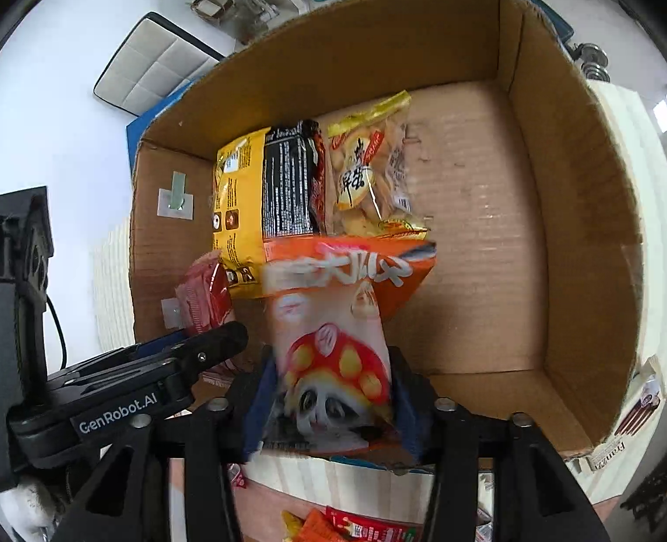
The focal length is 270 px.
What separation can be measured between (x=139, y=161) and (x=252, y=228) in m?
0.15

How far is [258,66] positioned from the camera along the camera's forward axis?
139 millimetres

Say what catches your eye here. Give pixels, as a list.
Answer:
- red packet (203, 297)
- boxed snack (638, 419)

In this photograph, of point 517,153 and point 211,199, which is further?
point 211,199

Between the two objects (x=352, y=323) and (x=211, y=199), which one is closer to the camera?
(x=352, y=323)

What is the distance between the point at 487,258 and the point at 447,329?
61 mm

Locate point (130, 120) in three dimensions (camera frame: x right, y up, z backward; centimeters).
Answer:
(-73.5, 56.2, -66.3)

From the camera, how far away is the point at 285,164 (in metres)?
0.21

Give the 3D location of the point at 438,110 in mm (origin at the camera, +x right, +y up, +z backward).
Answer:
(82, 126, -173)

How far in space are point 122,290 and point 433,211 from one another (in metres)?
0.58

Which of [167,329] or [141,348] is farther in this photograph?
[167,329]

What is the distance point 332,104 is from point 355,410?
0.703 feet

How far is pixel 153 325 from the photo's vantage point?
21.7 cm

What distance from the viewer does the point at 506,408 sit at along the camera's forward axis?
5.15 inches

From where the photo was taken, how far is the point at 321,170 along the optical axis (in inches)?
8.44

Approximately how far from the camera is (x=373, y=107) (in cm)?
18.7

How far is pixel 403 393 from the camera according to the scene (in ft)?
0.28

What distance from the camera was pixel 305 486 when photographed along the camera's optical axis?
281 millimetres
